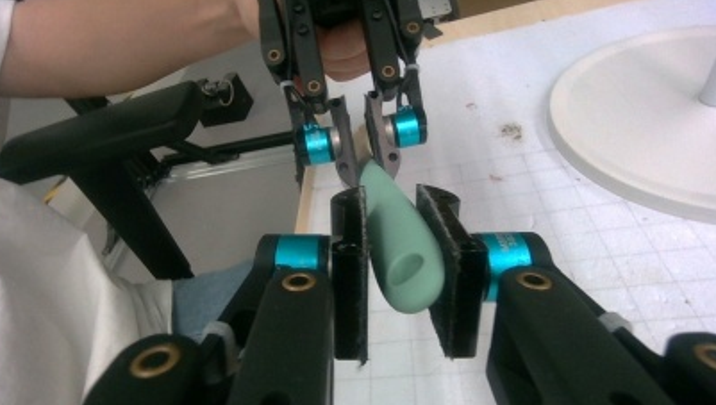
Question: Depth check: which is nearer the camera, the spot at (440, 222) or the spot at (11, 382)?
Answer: the spot at (440, 222)

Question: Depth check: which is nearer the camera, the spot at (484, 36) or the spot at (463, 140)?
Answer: the spot at (463, 140)

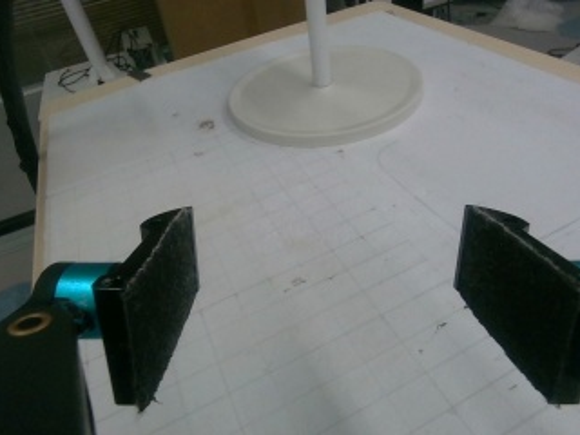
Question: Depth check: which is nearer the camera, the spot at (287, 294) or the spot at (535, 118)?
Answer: the spot at (287, 294)

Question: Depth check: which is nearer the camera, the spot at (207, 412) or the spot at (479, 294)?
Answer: the spot at (479, 294)

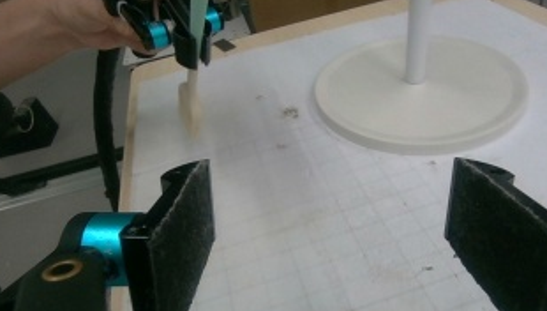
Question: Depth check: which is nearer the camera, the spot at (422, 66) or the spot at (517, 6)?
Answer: the spot at (422, 66)

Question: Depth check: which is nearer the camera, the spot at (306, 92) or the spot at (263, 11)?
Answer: the spot at (306, 92)

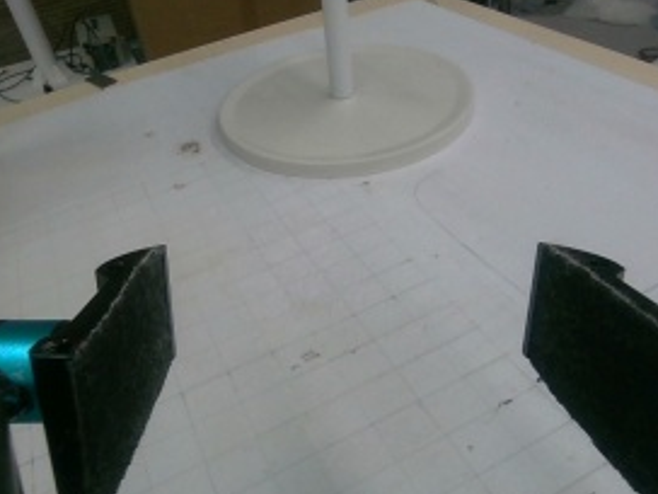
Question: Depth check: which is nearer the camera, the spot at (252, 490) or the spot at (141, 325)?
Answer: the spot at (141, 325)

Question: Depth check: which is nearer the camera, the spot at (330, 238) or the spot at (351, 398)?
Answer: the spot at (351, 398)

